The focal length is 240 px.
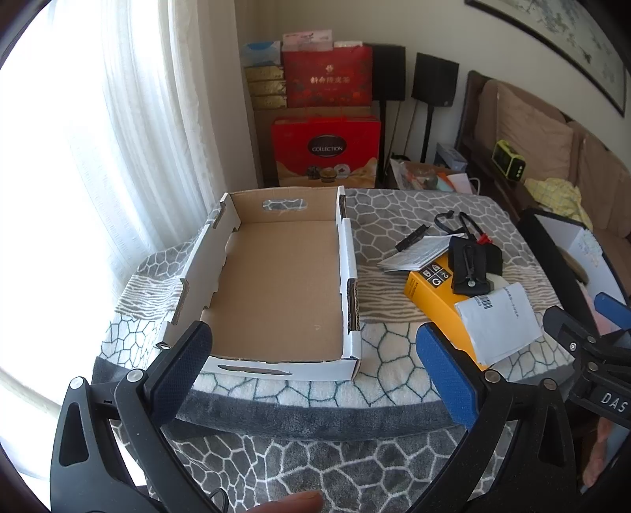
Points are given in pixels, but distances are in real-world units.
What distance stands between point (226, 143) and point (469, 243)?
475mm

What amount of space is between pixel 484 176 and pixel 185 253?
1.062 meters

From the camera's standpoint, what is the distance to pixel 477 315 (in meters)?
0.191

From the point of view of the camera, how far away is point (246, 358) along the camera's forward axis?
225 mm

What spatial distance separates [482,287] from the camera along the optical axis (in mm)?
210

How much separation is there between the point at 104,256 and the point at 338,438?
1.632 feet

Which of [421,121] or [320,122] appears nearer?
[320,122]

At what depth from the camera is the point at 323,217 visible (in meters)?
0.392

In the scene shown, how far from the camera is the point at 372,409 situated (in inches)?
7.14

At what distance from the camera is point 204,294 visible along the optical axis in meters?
0.260

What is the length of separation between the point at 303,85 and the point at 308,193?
0.396 m

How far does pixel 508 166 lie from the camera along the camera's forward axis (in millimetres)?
583

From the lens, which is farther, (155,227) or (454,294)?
(155,227)

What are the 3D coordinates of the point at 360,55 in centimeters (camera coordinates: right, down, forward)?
(11.3, -49.2, 44.3)

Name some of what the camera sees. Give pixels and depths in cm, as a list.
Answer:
- empty open cardboard tray (284, 284): 29.4 cm
- yellow box (438, 300): 22.2 cm

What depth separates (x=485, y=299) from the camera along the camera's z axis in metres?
0.201

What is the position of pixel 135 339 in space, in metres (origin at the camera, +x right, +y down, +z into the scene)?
(-0.280, 0.132, 0.290)

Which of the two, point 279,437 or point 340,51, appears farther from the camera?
point 340,51
